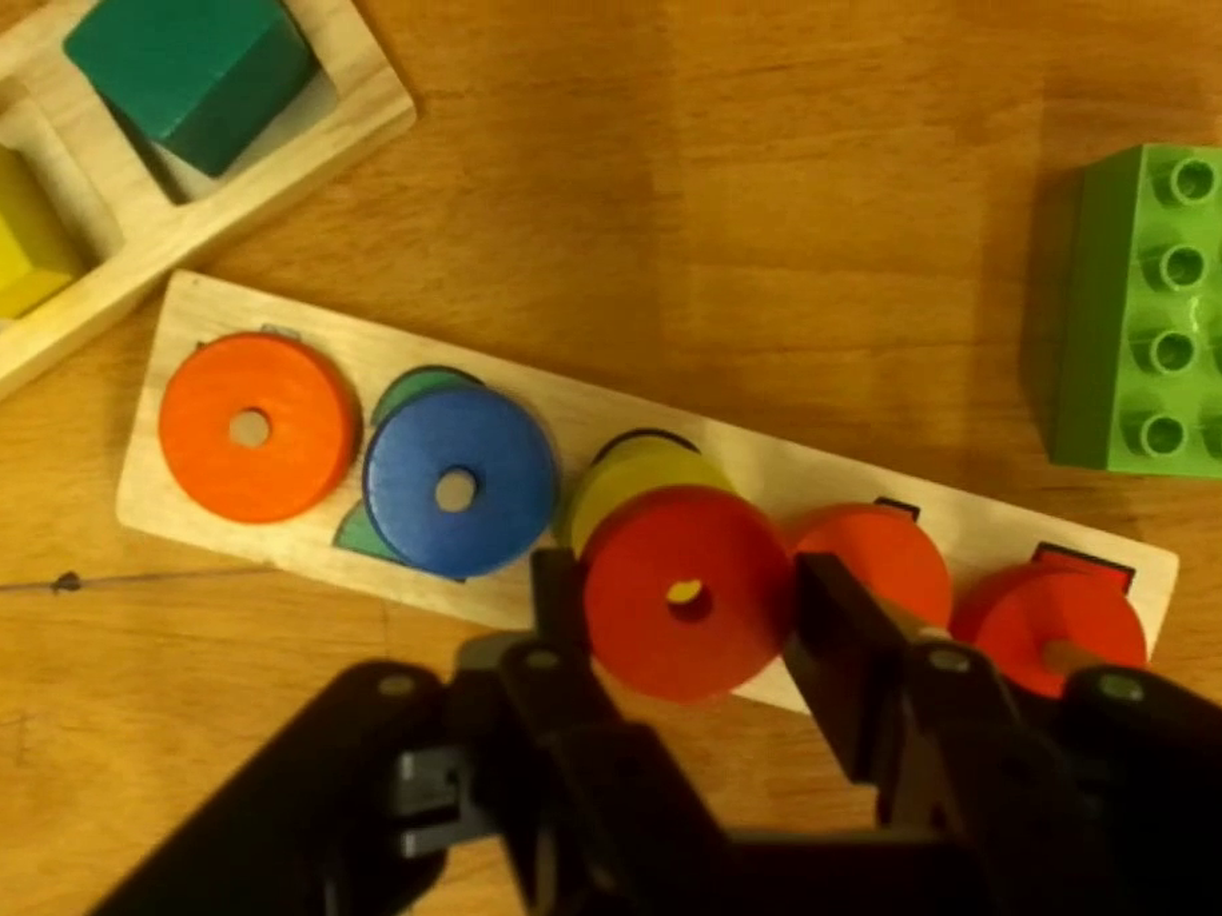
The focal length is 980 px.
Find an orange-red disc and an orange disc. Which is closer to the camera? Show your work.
Orange-red disc: at (688, 569), depth ≈ 15.8 cm
Orange disc: at (261, 469), depth ≈ 19.3 cm
Depths: 15.8 < 19.3
Closer to the camera: orange-red disc
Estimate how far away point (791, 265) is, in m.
0.208
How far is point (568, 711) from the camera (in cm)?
11.3
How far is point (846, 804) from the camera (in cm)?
21.7
